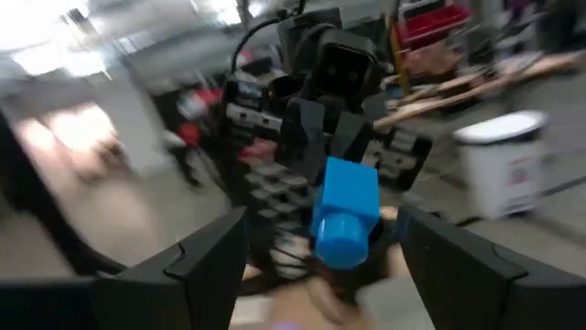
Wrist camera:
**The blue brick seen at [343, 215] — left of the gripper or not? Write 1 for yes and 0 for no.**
0

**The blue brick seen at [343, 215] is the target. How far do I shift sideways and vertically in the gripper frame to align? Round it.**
Right: 2 cm, then down: 3 cm.

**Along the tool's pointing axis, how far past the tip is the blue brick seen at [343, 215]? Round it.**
Approx. 5 cm.

